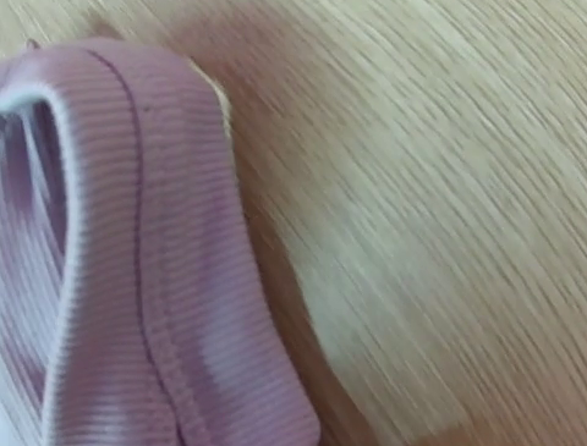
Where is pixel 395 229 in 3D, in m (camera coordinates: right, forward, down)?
(0.017, 0.085, 0.001)

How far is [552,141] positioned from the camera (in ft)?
0.236

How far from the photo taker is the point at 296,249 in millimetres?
94

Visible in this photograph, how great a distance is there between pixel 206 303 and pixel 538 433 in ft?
0.212

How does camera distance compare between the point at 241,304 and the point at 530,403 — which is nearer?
the point at 530,403

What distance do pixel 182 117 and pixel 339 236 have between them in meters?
0.036

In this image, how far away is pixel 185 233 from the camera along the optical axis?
93 mm

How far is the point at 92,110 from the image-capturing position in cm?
8.2

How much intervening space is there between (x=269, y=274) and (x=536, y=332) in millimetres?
50

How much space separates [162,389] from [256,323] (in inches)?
0.84

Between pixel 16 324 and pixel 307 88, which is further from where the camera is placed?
pixel 16 324

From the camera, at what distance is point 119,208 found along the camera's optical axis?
0.275 feet

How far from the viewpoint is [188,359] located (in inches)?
3.53

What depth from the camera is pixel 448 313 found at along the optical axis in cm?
8.1

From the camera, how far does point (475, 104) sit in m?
0.078

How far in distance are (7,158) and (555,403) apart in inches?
4.98

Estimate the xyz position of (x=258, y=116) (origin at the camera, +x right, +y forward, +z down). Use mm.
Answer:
(-6, 96, -20)

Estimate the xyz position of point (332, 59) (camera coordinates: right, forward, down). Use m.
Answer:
(0.007, 0.089, -0.029)

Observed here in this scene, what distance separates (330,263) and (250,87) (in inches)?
1.44

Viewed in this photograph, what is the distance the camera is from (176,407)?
85 mm

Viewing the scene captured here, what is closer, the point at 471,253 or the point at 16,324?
the point at 471,253
